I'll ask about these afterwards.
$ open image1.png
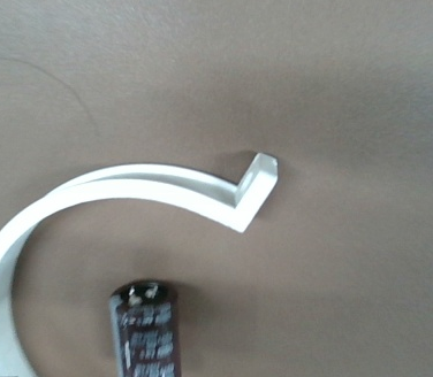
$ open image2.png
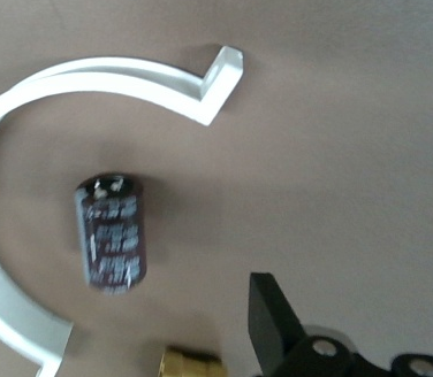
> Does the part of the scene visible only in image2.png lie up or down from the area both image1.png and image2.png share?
Down
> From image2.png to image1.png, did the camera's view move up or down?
Up
